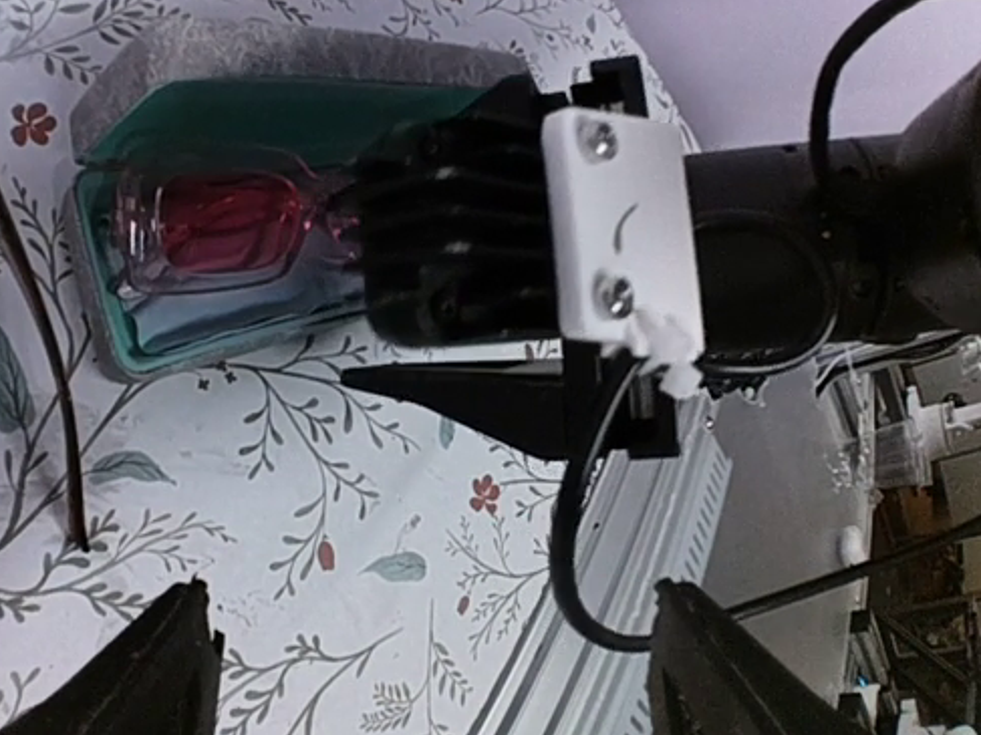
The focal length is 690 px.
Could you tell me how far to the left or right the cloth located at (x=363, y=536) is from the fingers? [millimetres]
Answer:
left by 25
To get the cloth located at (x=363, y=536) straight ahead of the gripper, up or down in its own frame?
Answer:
down
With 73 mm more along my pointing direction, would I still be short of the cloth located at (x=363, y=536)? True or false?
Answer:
true
